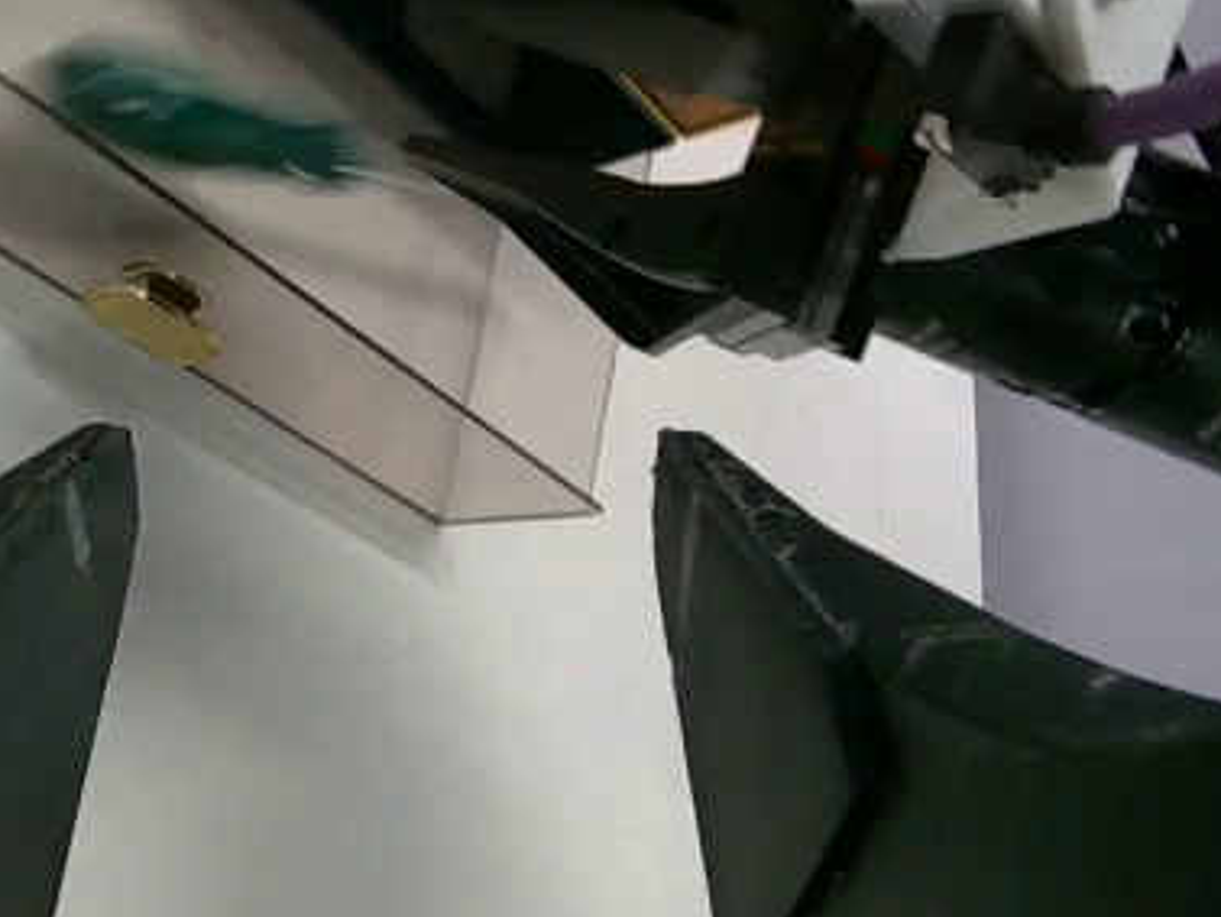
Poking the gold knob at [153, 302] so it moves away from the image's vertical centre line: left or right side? Right.
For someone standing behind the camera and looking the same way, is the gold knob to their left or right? Left.
